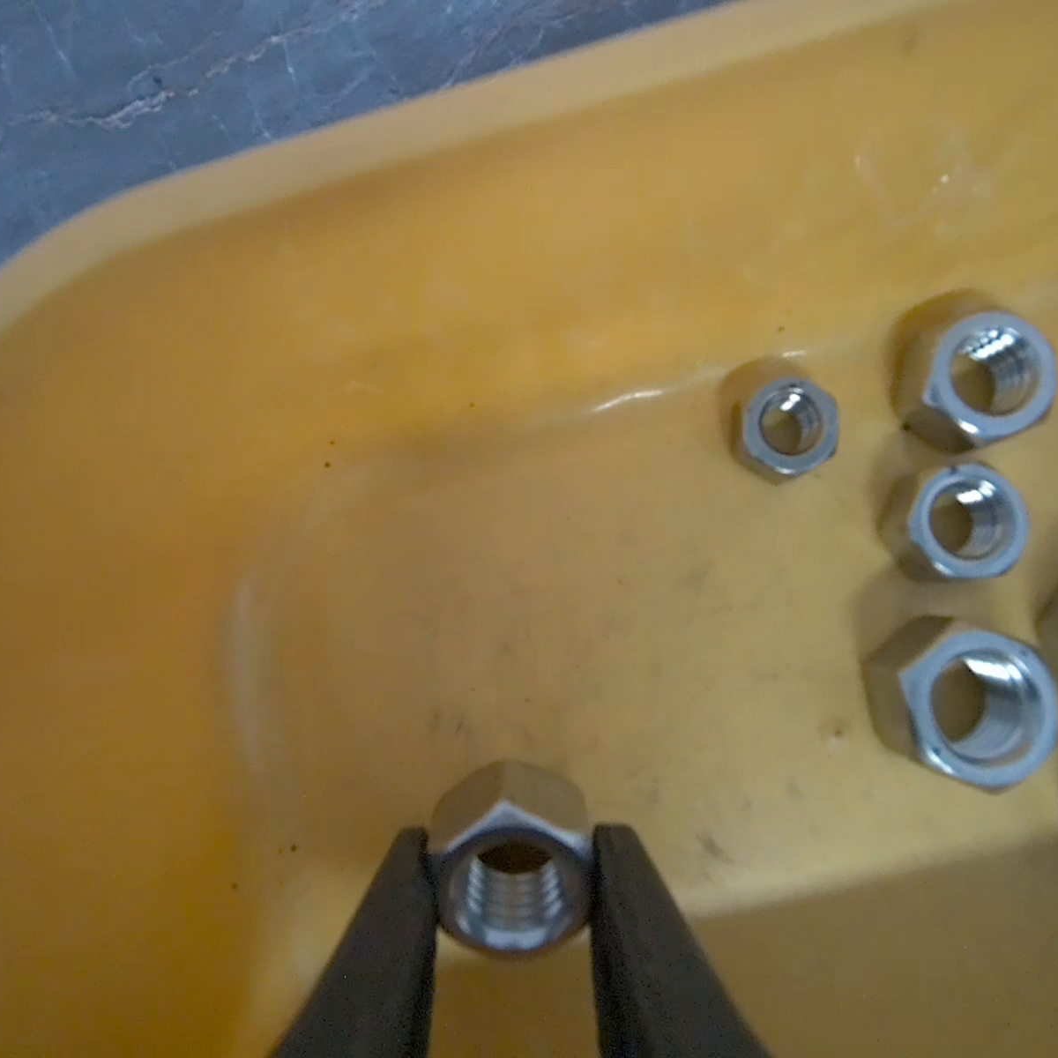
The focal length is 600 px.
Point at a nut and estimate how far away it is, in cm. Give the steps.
Location: (964, 699)
Edges: (937, 770), (988, 631)
Size in the image = √((988 − 937)² + (770 − 631)²) = 148 px
Actual size ≈ 2.3 cm
Distance = focal length × actual size ÷ size in the image = 600 × 2.3 ÷ 148 = 9.3 cm
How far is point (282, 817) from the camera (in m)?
0.118
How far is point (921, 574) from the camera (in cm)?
10.7
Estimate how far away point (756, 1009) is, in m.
0.108
